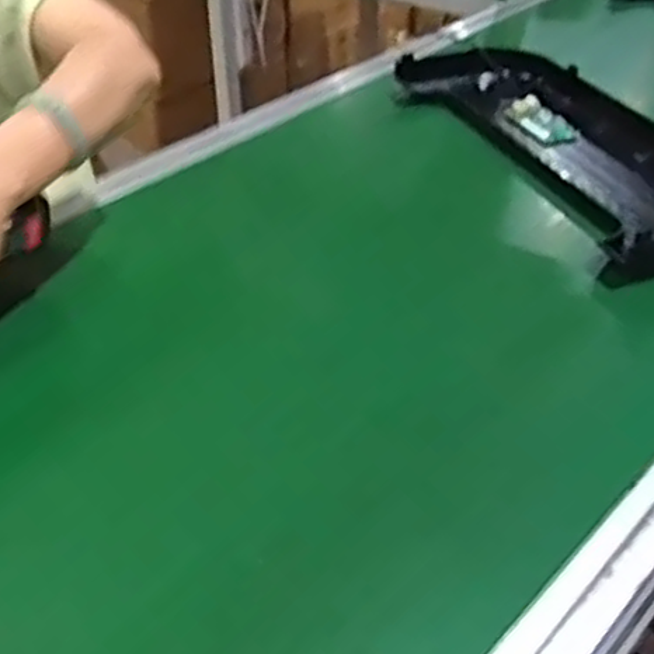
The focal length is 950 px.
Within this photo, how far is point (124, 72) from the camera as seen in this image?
818 millimetres

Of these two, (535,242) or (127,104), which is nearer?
(127,104)

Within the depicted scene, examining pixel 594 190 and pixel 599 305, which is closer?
pixel 599 305

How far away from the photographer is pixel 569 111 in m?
1.12

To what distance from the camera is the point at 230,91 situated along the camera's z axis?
2205 mm

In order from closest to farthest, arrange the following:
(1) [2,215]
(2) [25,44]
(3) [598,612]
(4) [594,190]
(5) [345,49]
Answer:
(3) [598,612] < (1) [2,215] < (2) [25,44] < (4) [594,190] < (5) [345,49]

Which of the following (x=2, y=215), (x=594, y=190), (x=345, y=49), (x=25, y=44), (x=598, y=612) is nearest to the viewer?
(x=598, y=612)

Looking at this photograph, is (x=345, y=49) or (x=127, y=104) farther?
(x=345, y=49)

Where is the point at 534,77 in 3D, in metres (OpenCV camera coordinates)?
(0.257, -0.309, 1.172)

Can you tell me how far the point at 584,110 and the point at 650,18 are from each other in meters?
0.54

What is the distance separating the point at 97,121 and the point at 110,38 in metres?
0.12

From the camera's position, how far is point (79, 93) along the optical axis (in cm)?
77.0

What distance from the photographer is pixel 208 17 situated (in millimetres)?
2086

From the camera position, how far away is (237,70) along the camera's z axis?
2.18m

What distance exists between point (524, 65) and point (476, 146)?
0.20m

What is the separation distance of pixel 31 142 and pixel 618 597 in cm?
53.3

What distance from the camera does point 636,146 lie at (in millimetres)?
1021

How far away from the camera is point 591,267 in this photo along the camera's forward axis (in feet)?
2.86

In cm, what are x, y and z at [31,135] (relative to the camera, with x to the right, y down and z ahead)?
(-22.9, -14.9, 73.5)

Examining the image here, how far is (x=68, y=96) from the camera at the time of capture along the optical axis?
30.26 inches

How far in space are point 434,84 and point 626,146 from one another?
269 mm

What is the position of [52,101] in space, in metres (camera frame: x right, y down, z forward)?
(-0.220, -0.180, 0.759)

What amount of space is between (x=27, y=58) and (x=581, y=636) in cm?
70.2
